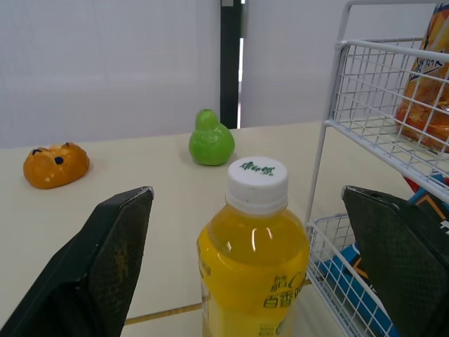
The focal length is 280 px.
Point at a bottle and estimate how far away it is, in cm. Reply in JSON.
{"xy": [255, 259], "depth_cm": 12.9}
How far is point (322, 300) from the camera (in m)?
0.24
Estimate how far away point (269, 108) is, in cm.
72.0
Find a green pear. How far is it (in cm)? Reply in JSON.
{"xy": [211, 137], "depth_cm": 42.7}
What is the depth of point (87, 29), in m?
0.54
